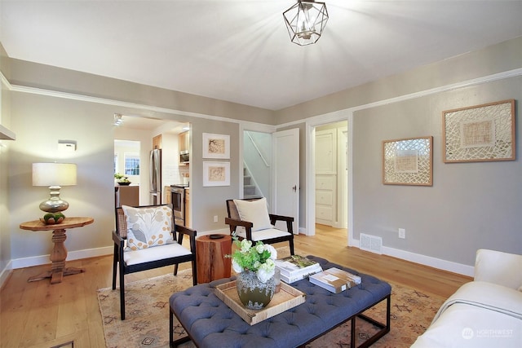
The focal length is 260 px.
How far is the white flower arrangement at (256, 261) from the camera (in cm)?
138.5
